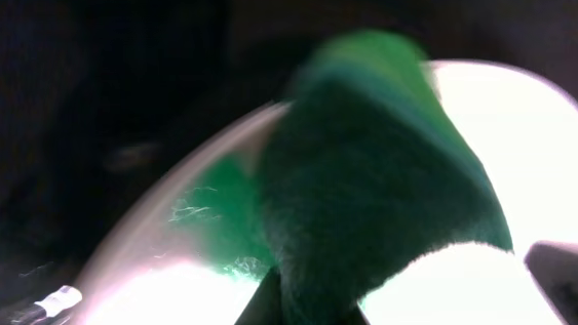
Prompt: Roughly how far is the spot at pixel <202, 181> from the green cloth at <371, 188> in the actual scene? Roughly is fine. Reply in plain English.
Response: The real-world distance between the spot at pixel <202, 181> and the green cloth at <371, 188> is approximately 5 centimeters.

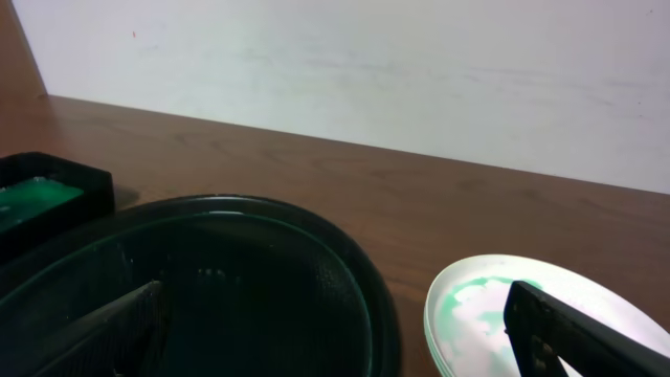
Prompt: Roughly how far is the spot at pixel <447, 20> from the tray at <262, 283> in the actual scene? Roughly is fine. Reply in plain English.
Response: The real-world distance between the spot at pixel <447, 20> and the tray at <262, 283> is approximately 44 centimeters.

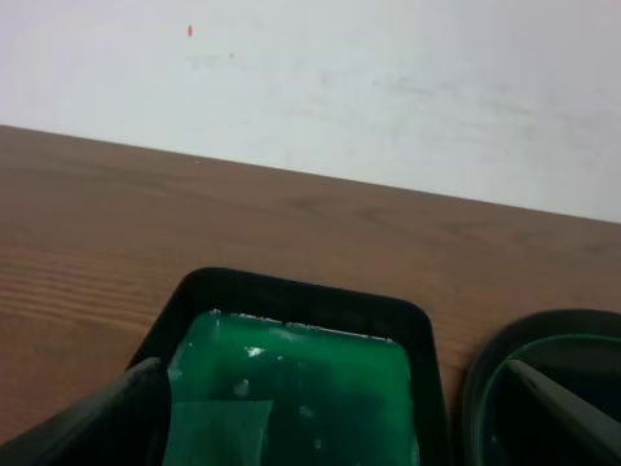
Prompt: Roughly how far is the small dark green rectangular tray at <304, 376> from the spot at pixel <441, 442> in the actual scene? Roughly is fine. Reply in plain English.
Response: The real-world distance between the small dark green rectangular tray at <304, 376> and the spot at pixel <441, 442> is approximately 10 centimeters.

